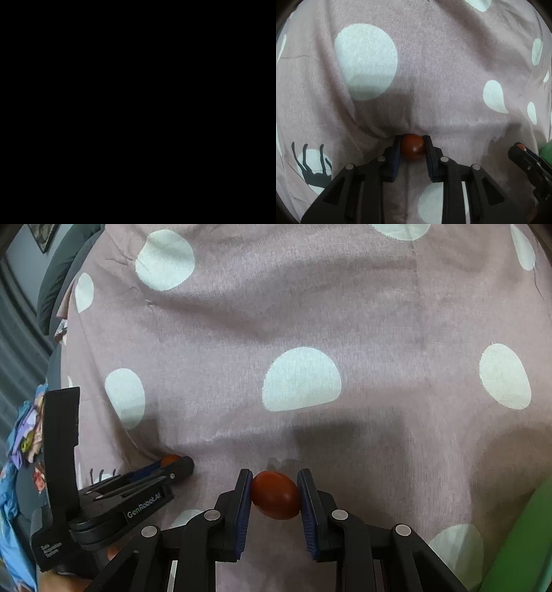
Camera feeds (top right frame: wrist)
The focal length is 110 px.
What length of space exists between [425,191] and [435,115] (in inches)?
3.46

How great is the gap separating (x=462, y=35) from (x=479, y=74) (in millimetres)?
65

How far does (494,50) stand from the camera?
0.096 meters

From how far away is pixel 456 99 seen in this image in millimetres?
111

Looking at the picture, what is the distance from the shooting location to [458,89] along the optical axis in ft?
0.371

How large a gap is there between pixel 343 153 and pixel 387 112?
0.059 metres

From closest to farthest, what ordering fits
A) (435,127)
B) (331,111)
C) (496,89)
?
1. (331,111)
2. (435,127)
3. (496,89)

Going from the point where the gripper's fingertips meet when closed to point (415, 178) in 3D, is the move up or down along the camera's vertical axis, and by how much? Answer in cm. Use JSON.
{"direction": "down", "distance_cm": 4.0}

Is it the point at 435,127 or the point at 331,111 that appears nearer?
the point at 331,111

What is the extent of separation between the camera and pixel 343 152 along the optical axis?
7.8 centimetres

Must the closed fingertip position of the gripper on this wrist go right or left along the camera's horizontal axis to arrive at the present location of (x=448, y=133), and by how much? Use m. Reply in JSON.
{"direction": "right", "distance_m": 0.037}

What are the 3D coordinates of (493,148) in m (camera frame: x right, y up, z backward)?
(0.115, -0.051, -0.114)

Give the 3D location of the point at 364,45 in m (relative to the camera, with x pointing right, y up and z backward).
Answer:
(-0.044, 0.060, -0.072)

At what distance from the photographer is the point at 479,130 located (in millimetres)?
110

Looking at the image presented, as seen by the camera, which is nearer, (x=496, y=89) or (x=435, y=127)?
(x=435, y=127)

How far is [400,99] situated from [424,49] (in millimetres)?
60

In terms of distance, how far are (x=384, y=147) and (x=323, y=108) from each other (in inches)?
2.94

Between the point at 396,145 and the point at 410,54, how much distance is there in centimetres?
8.9

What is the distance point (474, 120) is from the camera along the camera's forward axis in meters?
0.109

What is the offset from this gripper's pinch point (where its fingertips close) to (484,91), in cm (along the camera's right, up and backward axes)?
(10.8, 6.6, -0.3)

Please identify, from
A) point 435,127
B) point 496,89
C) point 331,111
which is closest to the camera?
point 331,111

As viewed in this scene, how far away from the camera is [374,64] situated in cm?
8.1

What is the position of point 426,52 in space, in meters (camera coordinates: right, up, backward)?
(0.014, 0.064, -0.099)

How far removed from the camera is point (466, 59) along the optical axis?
0.380 feet

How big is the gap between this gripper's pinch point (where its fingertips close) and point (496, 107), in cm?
13.6

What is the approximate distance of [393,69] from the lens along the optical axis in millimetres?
89

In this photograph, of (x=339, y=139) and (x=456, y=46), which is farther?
(x=456, y=46)
